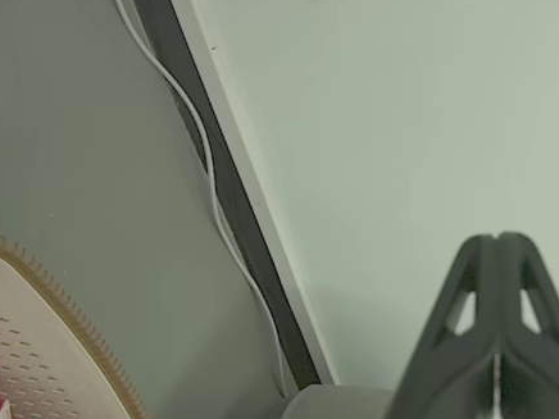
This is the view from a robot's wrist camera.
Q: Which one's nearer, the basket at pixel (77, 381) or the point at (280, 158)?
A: basket at pixel (77, 381)
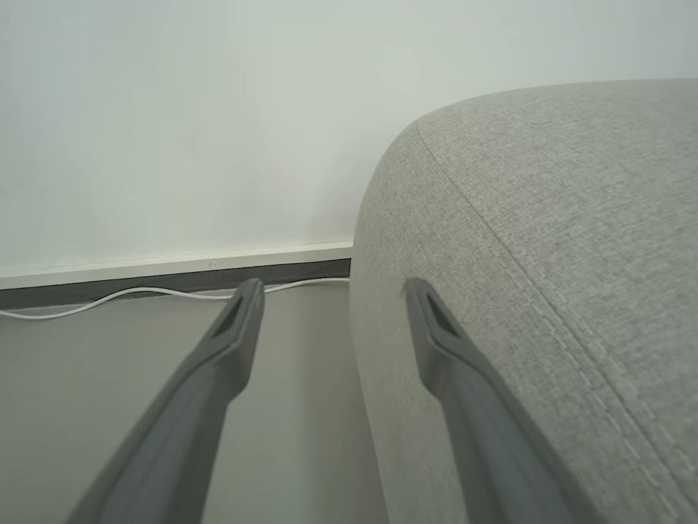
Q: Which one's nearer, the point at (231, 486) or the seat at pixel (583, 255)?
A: seat at pixel (583, 255)
